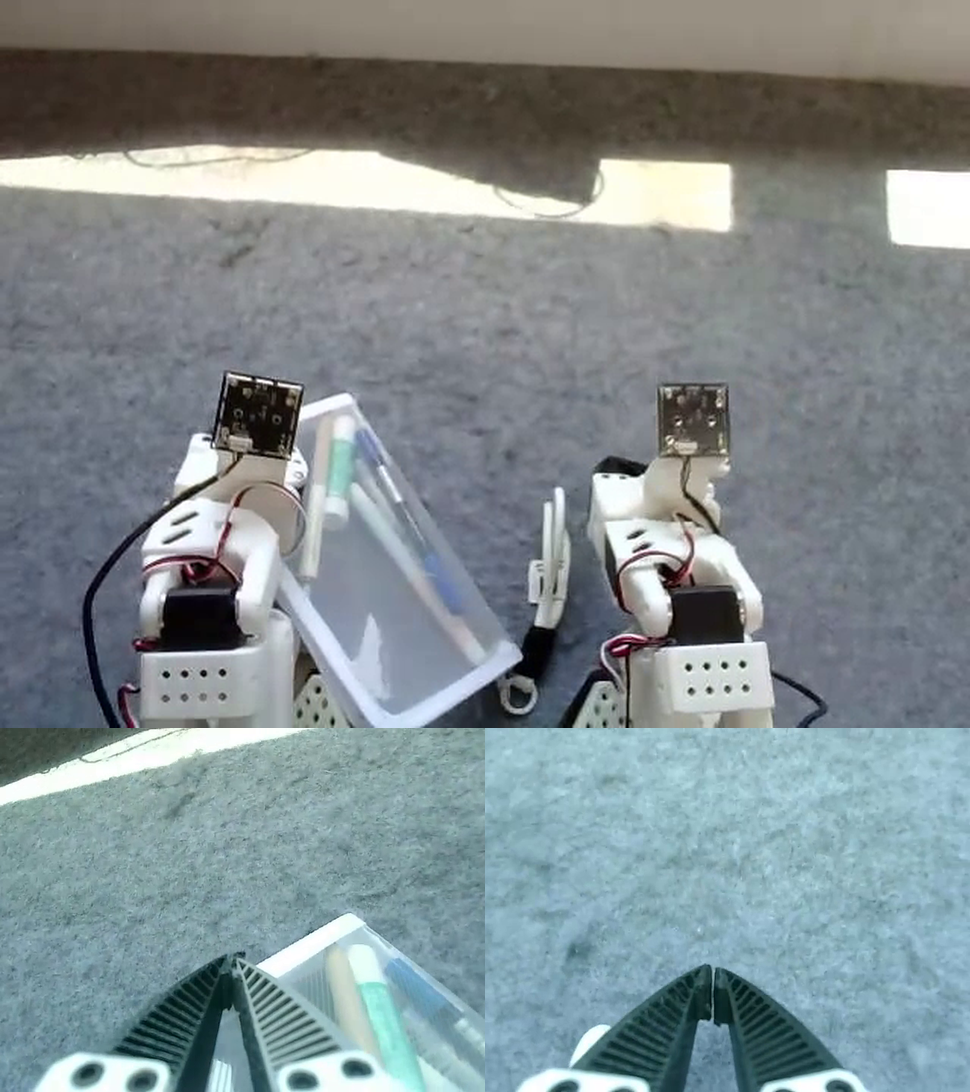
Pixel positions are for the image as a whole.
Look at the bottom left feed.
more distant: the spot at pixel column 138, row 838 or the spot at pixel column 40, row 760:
the spot at pixel column 40, row 760
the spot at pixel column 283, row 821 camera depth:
23.8 cm
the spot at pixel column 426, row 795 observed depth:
21.8 cm
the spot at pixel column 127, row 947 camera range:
22.3 cm
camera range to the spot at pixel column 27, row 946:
24.6 cm
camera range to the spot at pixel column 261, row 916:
20.8 cm
